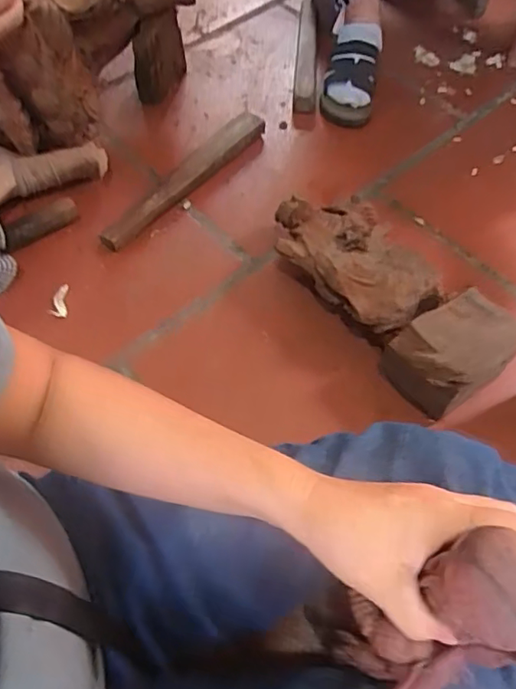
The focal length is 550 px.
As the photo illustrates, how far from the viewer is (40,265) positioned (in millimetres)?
838

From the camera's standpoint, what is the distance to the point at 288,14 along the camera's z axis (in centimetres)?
120.8

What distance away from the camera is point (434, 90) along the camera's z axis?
3.534ft

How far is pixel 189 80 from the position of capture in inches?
43.34

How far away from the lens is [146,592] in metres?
0.418

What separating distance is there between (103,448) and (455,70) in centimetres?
105.5

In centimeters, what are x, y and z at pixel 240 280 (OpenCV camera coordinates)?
(-2.8, -9.2, 83.7)

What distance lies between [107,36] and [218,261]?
16.55 inches

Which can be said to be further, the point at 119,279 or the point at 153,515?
the point at 119,279

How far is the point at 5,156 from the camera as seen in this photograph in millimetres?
860

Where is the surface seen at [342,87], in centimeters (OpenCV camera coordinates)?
(14.7, -45.0, 101.8)

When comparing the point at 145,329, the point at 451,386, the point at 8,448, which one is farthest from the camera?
the point at 145,329

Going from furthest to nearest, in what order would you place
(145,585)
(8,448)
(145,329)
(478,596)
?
(145,329)
(145,585)
(8,448)
(478,596)

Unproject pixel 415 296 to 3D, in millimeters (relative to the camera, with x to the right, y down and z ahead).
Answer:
(199, -57, 719)

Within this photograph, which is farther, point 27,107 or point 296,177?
point 296,177

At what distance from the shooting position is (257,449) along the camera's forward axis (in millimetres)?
340

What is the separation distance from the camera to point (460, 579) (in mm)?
244

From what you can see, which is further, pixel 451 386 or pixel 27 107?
pixel 27 107

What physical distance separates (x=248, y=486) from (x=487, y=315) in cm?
48.2

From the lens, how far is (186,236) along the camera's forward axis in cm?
88.8

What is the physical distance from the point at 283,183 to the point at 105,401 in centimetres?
70.3

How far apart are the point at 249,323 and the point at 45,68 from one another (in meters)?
0.466

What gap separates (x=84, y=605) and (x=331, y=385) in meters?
0.460
